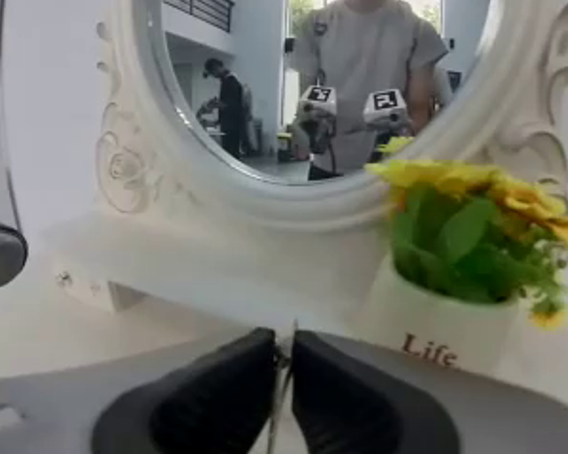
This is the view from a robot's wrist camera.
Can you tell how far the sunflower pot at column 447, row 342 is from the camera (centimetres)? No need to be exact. Close to 18 centimetres.
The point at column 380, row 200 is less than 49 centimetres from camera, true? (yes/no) Yes.
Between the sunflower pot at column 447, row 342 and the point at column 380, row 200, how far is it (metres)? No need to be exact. I'd say 0.15 metres.
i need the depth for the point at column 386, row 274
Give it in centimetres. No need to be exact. The point at column 386, row 274 sits about 21 centimetres away.
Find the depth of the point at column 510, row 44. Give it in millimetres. 183 millimetres or so.
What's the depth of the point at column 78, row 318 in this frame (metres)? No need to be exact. Its depth is about 0.36 metres.
